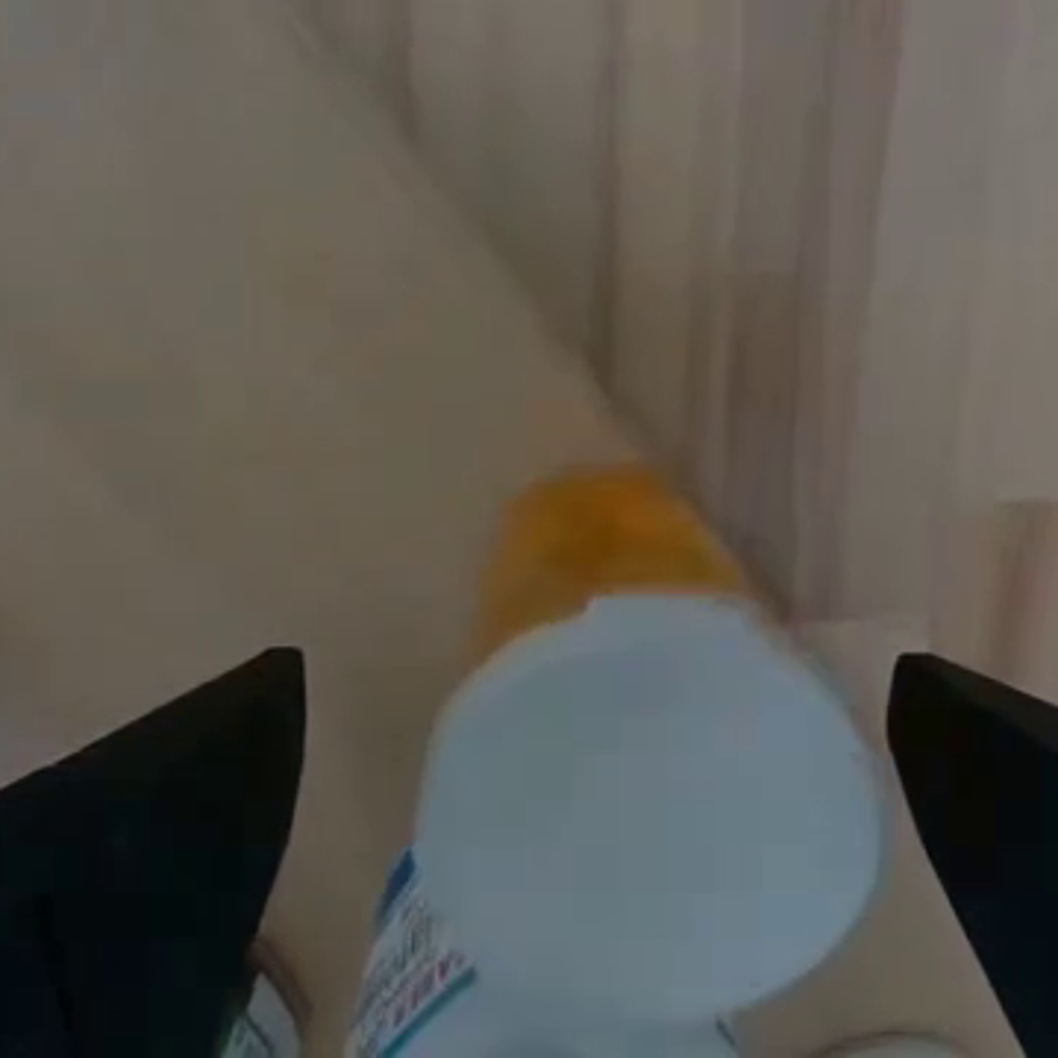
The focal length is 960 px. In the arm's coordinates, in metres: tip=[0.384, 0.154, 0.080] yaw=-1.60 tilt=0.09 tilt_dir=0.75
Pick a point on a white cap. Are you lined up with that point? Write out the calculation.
White cap: pixel (650, 809)
Spot straight below the gripper: (621, 702)
Gap right in the picture ≈ 0.003 m
Gap up in the picture ≈ 0.000 m
Picture right, in the arm's axes = (cos(yaw), sin(yaw)) = (cos(-1.60), sin(-1.60)) = (-0.029, -1.000)
Picture up, in the arm's axes = (-sin(yaw), cos(yaw)) = (1.000, -0.029)
Move = gap right × picture right + gap up × picture up = 0.003 × (-0.029, -1.000) + 0.000 × (1.000, -0.029) = (0.000, -0.003) m
New position = tip + move = (0.384, 0.154) + (0.000, -0.003) = (0.384, 0.151) m
Distance to move = √(0.000² + (-0.003)²) = 0.003 m
Lined up (within 0.02 m)? 0.003 < 0.02, so yes
